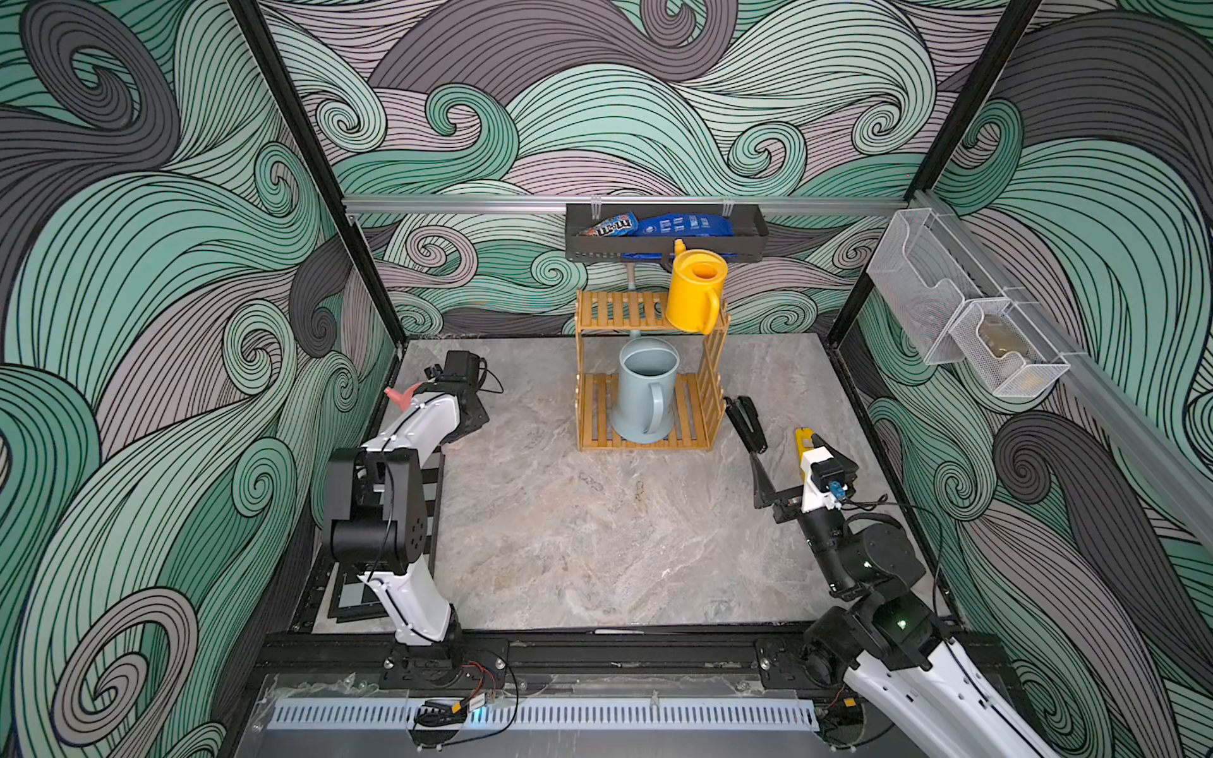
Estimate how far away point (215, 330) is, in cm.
67.6
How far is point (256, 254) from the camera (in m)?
0.762
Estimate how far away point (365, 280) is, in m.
1.094
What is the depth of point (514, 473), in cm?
97.6
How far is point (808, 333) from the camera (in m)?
1.252
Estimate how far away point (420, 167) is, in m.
0.930
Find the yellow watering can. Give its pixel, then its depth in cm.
(692, 305), 79.2 cm
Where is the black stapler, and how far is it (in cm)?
(743, 415), 105.4 cm
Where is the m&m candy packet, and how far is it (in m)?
(625, 225), 0.931 m
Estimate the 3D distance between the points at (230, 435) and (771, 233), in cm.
110.7
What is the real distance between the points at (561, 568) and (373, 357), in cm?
70.5
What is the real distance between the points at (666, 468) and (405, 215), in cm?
79.7
